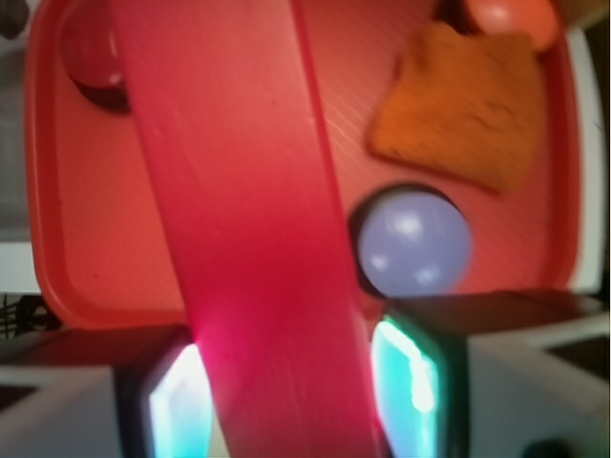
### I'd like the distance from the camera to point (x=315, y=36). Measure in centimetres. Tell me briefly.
The depth of point (x=315, y=36) is 23.5 centimetres.

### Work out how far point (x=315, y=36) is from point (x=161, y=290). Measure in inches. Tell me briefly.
A straight line from point (x=315, y=36) to point (x=161, y=290) would be 9.1 inches long.

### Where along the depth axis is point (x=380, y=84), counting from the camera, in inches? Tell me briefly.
The camera is separated from point (x=380, y=84) by 9.2 inches.

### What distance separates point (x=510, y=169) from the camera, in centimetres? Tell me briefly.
Point (x=510, y=169) lies at roughly 22.5 centimetres from the camera.

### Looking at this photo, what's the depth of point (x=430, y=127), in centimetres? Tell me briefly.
The distance between the lens and point (x=430, y=127) is 22.4 centimetres.

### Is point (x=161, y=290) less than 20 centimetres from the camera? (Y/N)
N

